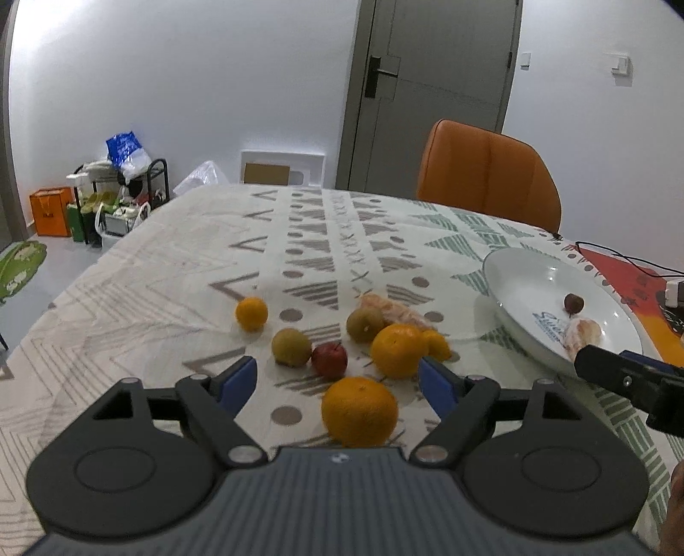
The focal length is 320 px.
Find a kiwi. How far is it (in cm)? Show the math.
Position in the image: (292, 347)
Edge pixels: (271, 342), (311, 353)
Apparent span = sqrt((311 - 271)**2 + (353 - 342)**2) = 41 px
Physical span ~ 2.8 cm
Distance from the camera = focal length * physical span / apparent span = 320 * 2.8 / 41 = 21.9 cm
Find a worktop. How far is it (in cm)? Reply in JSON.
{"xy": [171, 265], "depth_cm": 28.5}
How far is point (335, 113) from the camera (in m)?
1.486
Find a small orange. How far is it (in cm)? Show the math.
Position in the image: (251, 313)
Edge pixels: (234, 315), (268, 315)
Apparent span = 268 - 234 = 34 px
Physical span ~ 2.6 cm
Distance from the camera = focal length * physical span / apparent span = 320 * 2.6 / 34 = 24.5 cm
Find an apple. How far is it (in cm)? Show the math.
Position in the image: (329, 360)
Edge pixels: (312, 365), (347, 358)
Apparent span = sqrt((347 - 312)**2 + (365 - 358)**2) = 36 px
Physical span ~ 2.4 cm
Distance from the camera = focal length * physical span / apparent span = 320 * 2.4 / 36 = 21.3 cm
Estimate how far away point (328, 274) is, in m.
0.298
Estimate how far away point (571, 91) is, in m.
0.888
